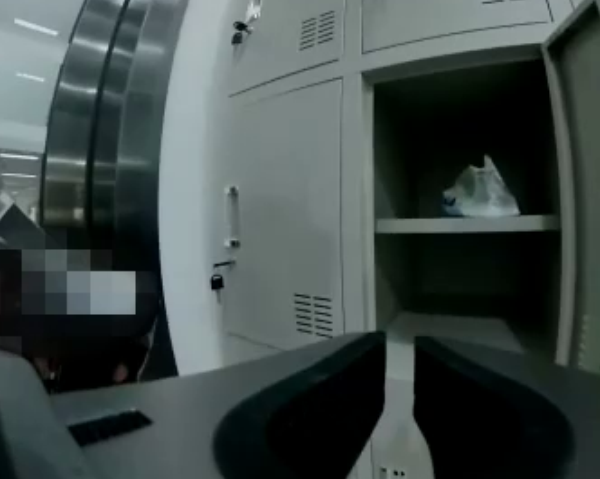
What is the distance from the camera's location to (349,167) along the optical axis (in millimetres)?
358

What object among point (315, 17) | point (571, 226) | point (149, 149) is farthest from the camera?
point (149, 149)

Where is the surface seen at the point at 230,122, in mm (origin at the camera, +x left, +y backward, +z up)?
(143, -520, 219)

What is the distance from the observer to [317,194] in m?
0.40

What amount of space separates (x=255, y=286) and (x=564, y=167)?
48.5 cm

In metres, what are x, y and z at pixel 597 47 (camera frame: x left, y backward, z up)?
(-0.250, -0.108, 0.173)

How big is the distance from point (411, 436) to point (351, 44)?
585mm

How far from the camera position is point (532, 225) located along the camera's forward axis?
0.831 feet

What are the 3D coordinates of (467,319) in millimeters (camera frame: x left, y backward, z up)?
(-327, -481, -176)

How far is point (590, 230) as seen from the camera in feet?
0.55

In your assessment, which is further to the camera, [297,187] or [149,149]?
[149,149]

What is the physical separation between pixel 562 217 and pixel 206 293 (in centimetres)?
62.8

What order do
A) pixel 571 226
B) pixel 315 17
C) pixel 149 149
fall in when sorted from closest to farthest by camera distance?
pixel 571 226 < pixel 315 17 < pixel 149 149

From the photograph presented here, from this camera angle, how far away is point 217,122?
0.55 meters

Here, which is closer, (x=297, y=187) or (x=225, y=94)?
(x=297, y=187)

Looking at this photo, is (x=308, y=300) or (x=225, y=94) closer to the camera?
(x=308, y=300)

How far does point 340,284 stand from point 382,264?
105 mm

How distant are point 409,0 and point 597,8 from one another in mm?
259

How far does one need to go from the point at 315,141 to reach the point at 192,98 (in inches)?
12.62

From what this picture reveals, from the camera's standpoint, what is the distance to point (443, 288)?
635mm

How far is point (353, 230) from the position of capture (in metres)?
0.36

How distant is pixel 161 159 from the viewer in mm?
505

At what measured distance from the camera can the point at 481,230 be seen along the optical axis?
0.29 m
